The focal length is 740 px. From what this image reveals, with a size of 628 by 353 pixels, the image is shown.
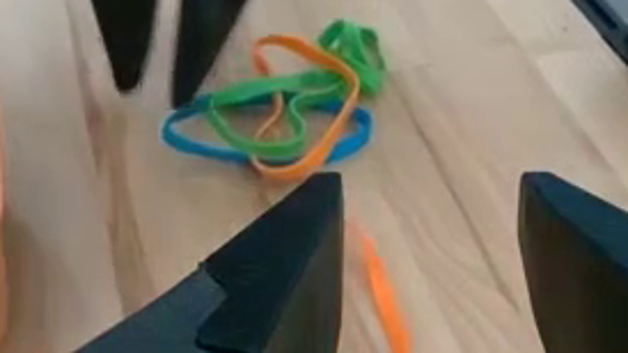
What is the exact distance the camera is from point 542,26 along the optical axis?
1.108ft

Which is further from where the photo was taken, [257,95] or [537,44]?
[537,44]

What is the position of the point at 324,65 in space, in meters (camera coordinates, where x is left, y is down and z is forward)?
(-0.004, -0.045, 0.296)

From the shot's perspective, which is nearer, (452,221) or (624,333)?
(624,333)

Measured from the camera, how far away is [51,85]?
288mm

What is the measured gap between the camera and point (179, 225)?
253 mm

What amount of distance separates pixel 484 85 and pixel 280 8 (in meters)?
0.10

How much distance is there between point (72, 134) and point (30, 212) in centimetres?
3.5

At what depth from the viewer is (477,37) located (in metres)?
0.33

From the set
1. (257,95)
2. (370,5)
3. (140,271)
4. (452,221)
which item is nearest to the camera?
(140,271)

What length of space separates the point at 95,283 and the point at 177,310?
179 mm

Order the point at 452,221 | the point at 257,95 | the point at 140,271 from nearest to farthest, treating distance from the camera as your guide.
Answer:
the point at 140,271 < the point at 452,221 < the point at 257,95

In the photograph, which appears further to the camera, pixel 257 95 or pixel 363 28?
pixel 363 28

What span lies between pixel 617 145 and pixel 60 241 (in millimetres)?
212

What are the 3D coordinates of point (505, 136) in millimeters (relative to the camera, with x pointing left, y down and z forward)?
(-76, -16, 292)

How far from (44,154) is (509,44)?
19.9 centimetres

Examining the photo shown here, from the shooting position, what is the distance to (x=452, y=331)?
0.779 feet

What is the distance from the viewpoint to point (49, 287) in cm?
23.6

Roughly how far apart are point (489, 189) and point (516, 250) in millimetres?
27

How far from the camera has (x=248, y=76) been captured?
29.9 cm

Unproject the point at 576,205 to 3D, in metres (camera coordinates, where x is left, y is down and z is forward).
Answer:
(-0.032, 0.003, 0.090)

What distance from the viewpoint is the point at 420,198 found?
26.9cm

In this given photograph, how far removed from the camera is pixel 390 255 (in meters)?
0.25
